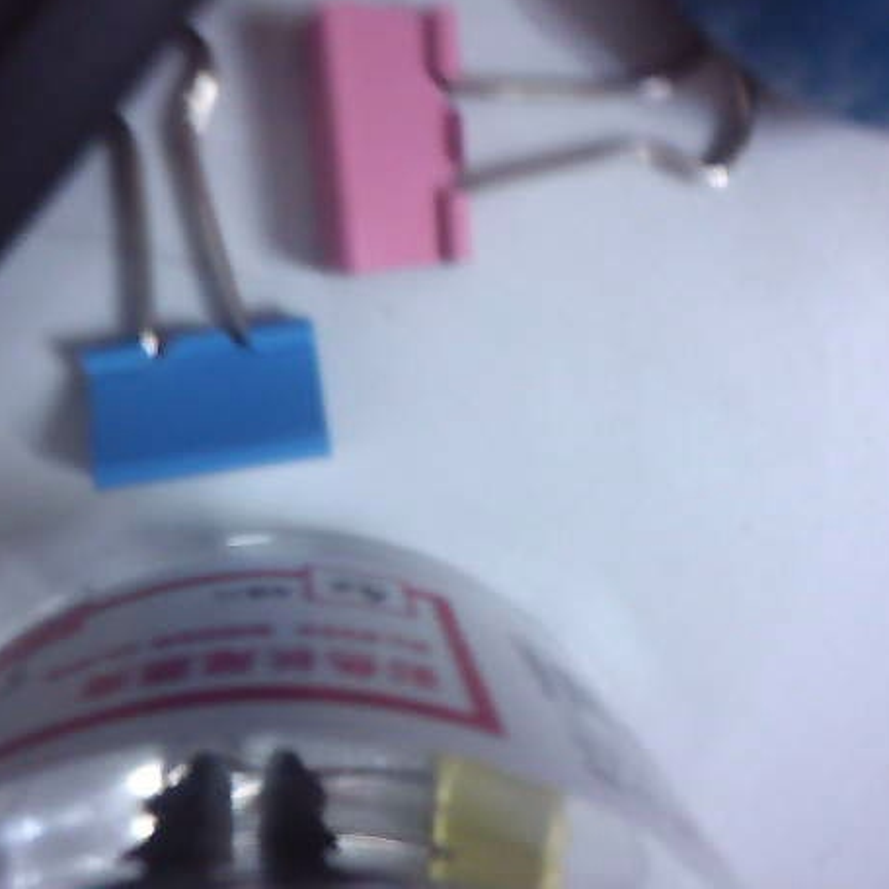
<question>how far sideways is the blue clip at (209, 398) from the tool tip</question>
<answer>0.4 cm left</answer>
<question>Left or right of the gripper: the pink clip at (381, 141)?</question>
<answer>Right</answer>
<question>image from the wrist: is it up or down to get on the blue clip at (209, 398)</question>
<answer>Up</answer>
<question>how far do I still have to push forward to be even with the pink clip at (381, 141)</question>
<answer>Roughly 2.4 cm</answer>
